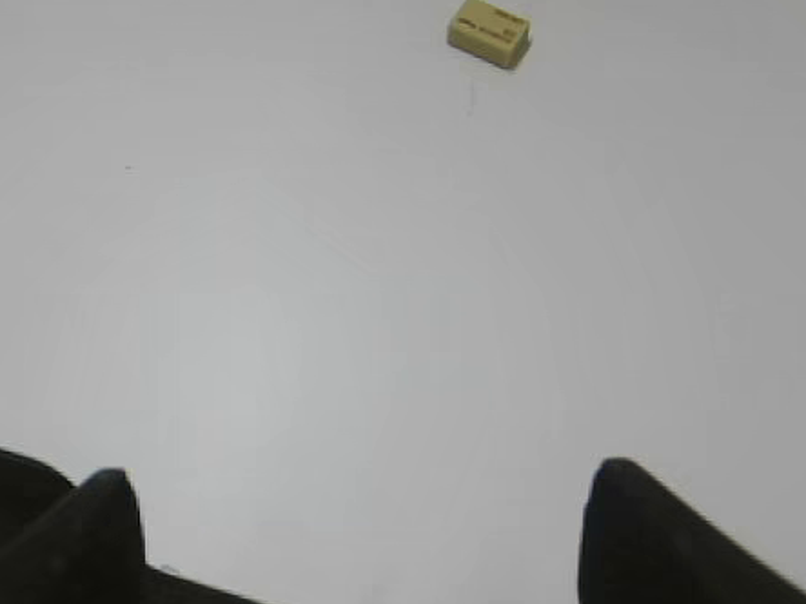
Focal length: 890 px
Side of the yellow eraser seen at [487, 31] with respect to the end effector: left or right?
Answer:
I'd say right.
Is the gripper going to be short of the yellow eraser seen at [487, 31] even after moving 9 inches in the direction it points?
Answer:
yes
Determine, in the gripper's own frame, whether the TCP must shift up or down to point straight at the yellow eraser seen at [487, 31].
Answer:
Shift up.
